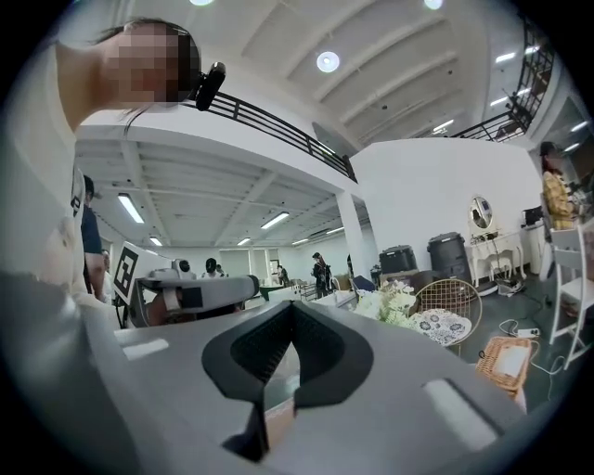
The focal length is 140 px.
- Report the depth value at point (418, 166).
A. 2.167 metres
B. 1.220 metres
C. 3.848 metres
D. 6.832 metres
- A
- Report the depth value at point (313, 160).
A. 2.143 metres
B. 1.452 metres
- A
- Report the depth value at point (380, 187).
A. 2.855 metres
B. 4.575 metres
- A
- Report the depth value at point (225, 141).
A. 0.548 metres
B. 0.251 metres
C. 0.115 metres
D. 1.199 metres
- D
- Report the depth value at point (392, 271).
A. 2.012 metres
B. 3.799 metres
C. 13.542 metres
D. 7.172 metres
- A
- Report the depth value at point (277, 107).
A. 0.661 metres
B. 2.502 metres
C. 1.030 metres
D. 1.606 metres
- B
